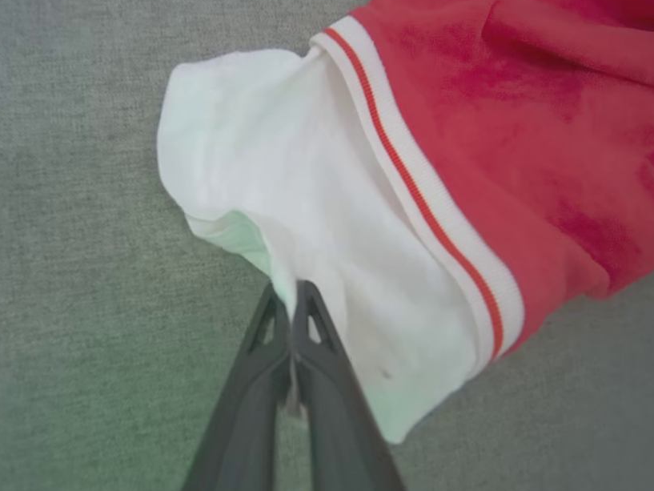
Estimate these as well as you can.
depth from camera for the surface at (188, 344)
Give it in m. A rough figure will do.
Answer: About 0.13 metres.
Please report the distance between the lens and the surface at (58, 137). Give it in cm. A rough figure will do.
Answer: About 13 centimetres.
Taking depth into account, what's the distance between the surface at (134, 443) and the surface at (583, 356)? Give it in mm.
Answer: About 173 millimetres.
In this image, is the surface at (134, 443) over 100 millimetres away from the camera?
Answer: Yes.
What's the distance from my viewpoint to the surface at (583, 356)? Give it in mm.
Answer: About 168 millimetres.
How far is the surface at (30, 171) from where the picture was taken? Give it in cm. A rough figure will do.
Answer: About 12 centimetres.
